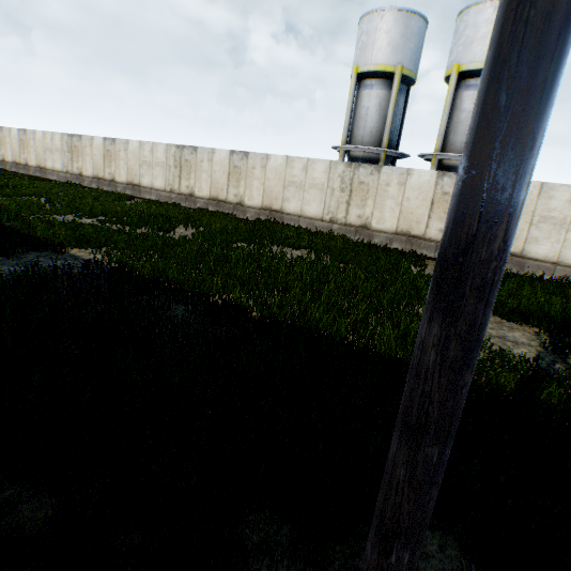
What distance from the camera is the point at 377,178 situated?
50.4 feet

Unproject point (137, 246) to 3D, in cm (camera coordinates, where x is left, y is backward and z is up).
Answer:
(429, -993, 116)

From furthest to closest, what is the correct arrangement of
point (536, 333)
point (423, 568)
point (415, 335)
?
point (536, 333) → point (415, 335) → point (423, 568)

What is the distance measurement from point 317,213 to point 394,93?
9384 millimetres

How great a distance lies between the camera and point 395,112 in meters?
20.6

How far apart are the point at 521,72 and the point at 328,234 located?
51.1ft

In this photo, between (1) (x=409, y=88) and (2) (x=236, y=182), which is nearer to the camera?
(2) (x=236, y=182)

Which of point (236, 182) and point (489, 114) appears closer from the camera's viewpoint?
point (489, 114)

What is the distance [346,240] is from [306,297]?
879 cm

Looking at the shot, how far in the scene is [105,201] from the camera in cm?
1653

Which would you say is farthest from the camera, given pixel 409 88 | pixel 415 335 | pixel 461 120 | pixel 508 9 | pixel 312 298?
pixel 409 88

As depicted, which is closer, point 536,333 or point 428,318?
point 428,318

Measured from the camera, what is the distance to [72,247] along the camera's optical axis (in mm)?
9390

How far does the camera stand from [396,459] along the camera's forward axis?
4.60 ft

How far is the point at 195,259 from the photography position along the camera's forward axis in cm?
950

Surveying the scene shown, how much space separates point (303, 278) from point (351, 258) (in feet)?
13.4

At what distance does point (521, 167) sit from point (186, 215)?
16647 millimetres

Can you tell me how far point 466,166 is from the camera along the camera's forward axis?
1.07 meters

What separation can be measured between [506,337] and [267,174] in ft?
45.8

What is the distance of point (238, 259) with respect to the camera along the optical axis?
9.54 m

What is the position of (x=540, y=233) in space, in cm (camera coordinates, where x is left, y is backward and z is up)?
(-983, -1296, 203)

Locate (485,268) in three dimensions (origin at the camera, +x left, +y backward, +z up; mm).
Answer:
(-643, -1087, 56)

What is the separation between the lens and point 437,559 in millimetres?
2779
